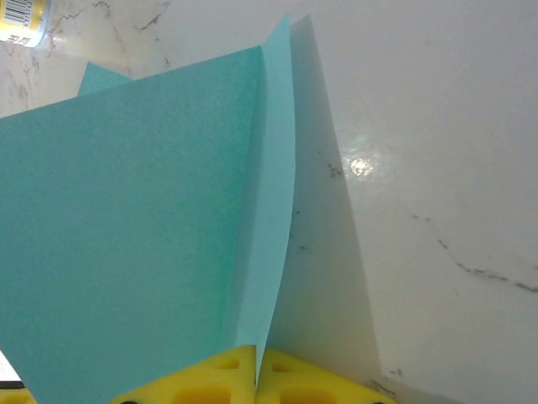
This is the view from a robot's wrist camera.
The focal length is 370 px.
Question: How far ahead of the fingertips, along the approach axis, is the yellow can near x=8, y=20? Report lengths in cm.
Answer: approximately 14.2 centimeters

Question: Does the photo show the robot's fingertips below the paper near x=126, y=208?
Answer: yes

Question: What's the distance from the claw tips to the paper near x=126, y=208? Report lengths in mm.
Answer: approximately 52 millimeters

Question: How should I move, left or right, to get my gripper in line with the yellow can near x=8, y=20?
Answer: left

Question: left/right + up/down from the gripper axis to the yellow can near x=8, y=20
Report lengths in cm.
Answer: 12.9 centimeters to the left, 9.0 centimeters up

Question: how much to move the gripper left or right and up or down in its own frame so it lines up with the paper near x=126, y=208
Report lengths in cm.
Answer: 3.3 centimeters to the left, 3.7 centimeters up

